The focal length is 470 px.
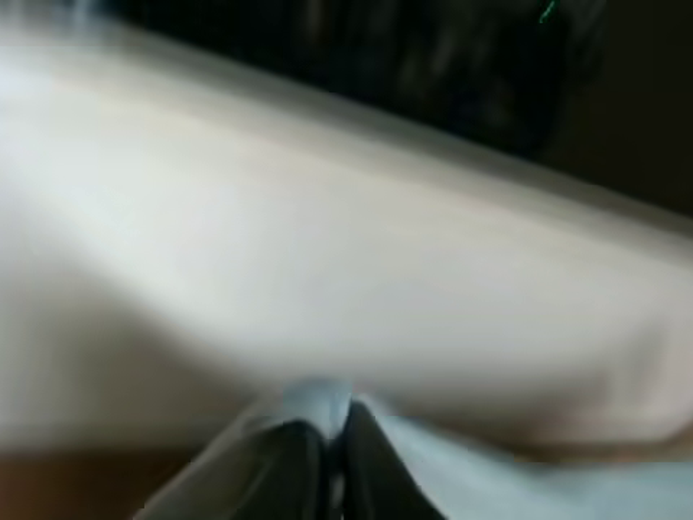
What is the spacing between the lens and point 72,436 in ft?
1.450

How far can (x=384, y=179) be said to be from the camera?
0.359 m

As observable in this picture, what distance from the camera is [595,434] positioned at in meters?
0.783

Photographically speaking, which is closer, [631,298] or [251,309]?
[251,309]

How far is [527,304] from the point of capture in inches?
19.85

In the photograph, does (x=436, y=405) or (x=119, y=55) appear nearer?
(x=119, y=55)

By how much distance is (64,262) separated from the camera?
321 millimetres

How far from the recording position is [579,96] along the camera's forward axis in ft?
3.827

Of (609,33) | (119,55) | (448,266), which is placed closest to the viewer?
(119,55)

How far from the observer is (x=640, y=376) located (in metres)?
0.696

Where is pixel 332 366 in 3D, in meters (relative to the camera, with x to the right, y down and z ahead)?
(-0.014, 0.107, 0.473)

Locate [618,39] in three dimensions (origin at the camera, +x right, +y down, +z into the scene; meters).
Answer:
(0.642, -0.520, 1.117)

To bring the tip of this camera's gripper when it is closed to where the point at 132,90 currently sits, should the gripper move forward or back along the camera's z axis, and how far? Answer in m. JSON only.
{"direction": "forward", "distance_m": 0.175}

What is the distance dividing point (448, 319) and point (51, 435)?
400 millimetres

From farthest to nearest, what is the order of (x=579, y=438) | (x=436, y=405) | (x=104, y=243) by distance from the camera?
(x=579, y=438) → (x=436, y=405) → (x=104, y=243)

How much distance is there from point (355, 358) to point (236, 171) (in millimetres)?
241

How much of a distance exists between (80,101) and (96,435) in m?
0.334

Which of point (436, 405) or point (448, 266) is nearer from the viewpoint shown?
point (448, 266)

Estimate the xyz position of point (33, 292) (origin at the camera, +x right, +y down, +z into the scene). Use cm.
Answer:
(-22.5, 2.3, 32.9)

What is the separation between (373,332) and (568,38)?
37.66 inches

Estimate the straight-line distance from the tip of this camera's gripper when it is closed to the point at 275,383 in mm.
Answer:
390

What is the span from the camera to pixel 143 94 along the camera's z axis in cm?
27.3

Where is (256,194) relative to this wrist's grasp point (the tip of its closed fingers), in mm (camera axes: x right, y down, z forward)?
(-61, -81, 237)

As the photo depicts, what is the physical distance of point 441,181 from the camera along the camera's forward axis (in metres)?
0.383

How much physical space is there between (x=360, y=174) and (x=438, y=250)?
0.368ft

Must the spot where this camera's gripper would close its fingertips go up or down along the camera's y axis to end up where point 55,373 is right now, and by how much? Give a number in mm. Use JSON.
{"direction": "down", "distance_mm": 61}

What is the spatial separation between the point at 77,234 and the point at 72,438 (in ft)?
0.802
